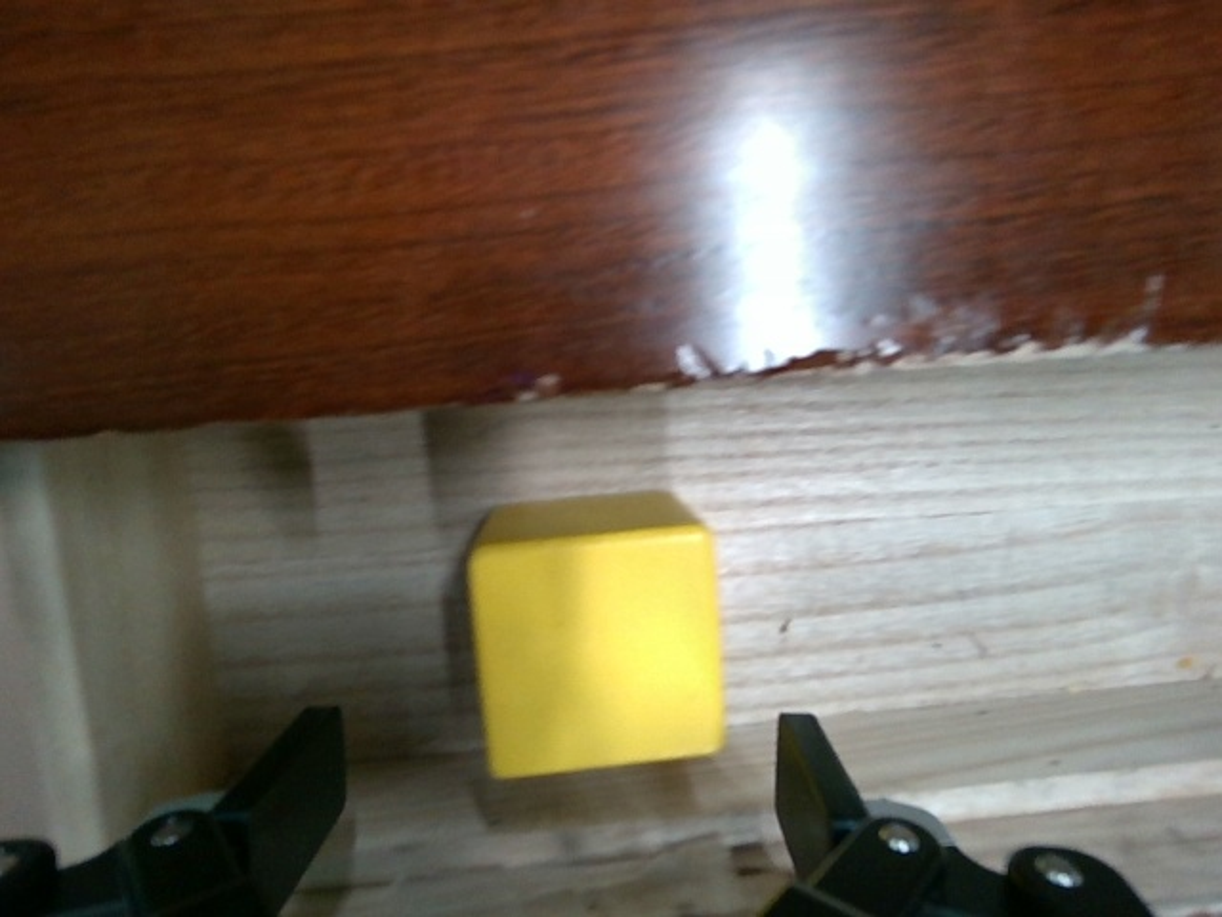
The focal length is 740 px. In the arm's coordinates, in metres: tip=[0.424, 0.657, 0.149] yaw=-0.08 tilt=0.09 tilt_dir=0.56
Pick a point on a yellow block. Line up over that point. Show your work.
Yellow block: at (596, 629)
Going straight down, the gripper lands at: (567, 730)
Gap right in the image: about 0.007 m
Gap up in the image: about 0.026 m
Image right, in the arm's axes = (cos(yaw), sin(yaw)) = (cos(-0.08), sin(-0.08)) = (0.997, -0.080)
Image up, in the arm's axes = (-sin(yaw), cos(yaw)) = (0.080, 0.997)
Move = gap right * image right + gap up * image up = 0.007 * (0.997, -0.080) + 0.026 * (0.080, 0.997) = (0.009, 0.025) m
New position = tip + move = (0.424, 0.657) + (0.009, 0.025) = (0.433, 0.682) m
Length of the move = sqrt(0.009^2 + 0.025^2) = 0.027 m
Lined up before the move (within 0.02 m)? 0.027 >= 0.02, so no
